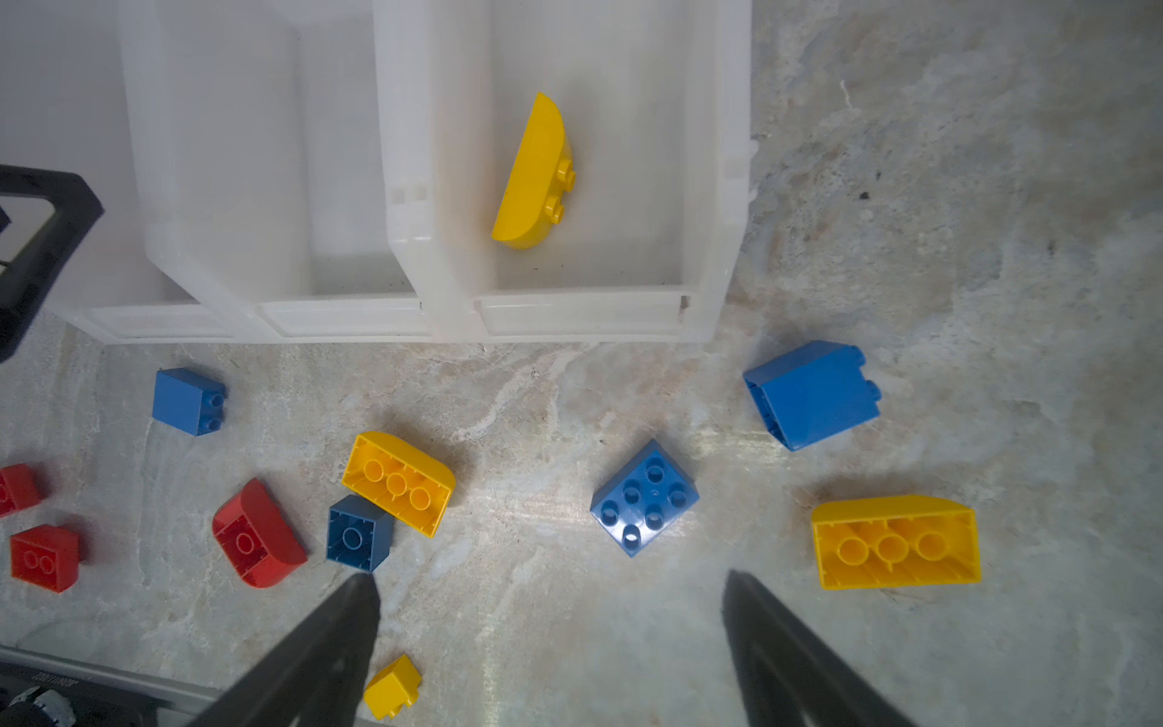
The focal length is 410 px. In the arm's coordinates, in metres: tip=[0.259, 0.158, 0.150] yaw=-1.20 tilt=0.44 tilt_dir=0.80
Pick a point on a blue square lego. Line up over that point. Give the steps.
Blue square lego: pixel (645, 497)
Spot straight below the gripper: (611, 442)
Error right in the image: about 0.020 m
Error up in the image: about -0.021 m
Image right, in the arm's axes = (cos(yaw), sin(yaw)) = (cos(-1.20), sin(-1.20)) = (0.362, -0.932)
Image up, in the arm's axes = (-sin(yaw), cos(yaw)) = (0.932, 0.362)
Move = error right * image right + error up * image up = 0.020 * (0.362, -0.932) + (-0.021) * (0.932, 0.362) = (-0.012, -0.026) m
New position = tip + move = (0.259, 0.158) + (-0.012, -0.026) = (0.247, 0.132) m
Distance to move = sqrt((-0.012)^2 + (-0.026)^2) = 0.029 m
Lined up already (within 0.02 m)? 0.029 >= 0.02, so no
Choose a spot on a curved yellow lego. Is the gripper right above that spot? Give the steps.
Curved yellow lego: pixel (535, 177)
Spot straight below the gripper: (611, 442)
Error right in the image: about -0.033 m
Error up in the image: about 0.124 m
Image right, in the arm's axes = (cos(yaw), sin(yaw)) = (cos(-1.20), sin(-1.20)) = (0.362, -0.932)
Image up, in the arm's axes = (-sin(yaw), cos(yaw)) = (0.932, 0.362)
Move = error right * image right + error up * image up = -0.033 * (0.362, -0.932) + 0.124 * (0.932, 0.362) = (0.104, 0.076) m
New position = tip + move = (0.259, 0.158) + (0.104, 0.076) = (0.363, 0.234) m
Distance to move = sqrt(0.104^2 + 0.076^2) = 0.129 m
Lined up (within 0.02 m)? 0.129 >= 0.02, so no
